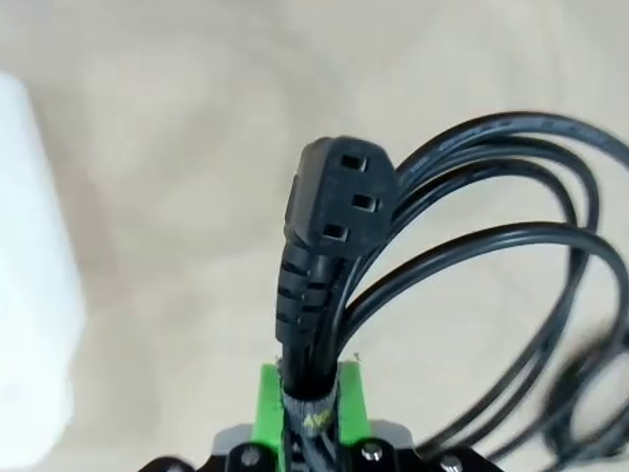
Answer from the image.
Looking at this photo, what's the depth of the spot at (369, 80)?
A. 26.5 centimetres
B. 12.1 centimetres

A

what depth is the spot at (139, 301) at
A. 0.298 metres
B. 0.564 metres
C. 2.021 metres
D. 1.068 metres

A

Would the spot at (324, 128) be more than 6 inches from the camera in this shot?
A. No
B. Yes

B

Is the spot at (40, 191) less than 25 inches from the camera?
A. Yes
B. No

A

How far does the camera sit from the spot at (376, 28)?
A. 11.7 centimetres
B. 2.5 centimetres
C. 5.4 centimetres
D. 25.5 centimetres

D

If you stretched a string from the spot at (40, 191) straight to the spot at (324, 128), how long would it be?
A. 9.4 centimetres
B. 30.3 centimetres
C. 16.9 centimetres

C

